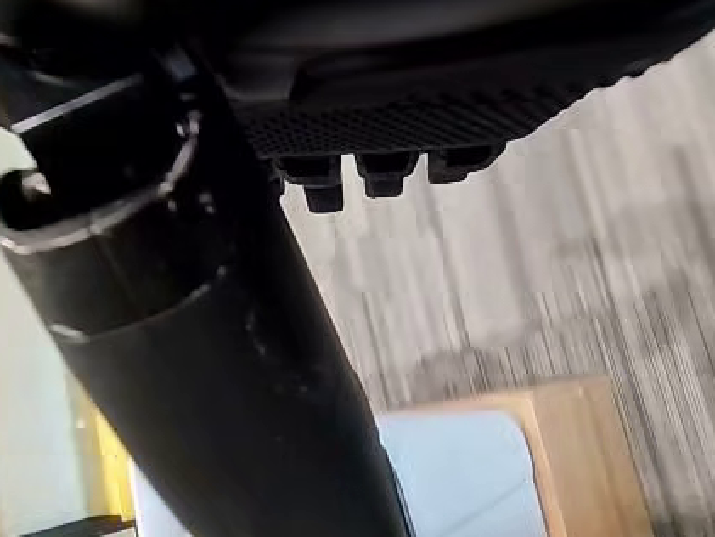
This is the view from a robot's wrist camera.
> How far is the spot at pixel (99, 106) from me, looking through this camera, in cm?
5.7 centimeters
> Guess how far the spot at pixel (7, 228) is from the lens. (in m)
0.058 meters
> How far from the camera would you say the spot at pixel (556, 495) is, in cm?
51.8 centimeters
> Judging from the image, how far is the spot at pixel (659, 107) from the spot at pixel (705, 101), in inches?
1.7 inches
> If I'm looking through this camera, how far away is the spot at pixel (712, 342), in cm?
54.8 centimeters
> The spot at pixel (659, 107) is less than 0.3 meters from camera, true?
No
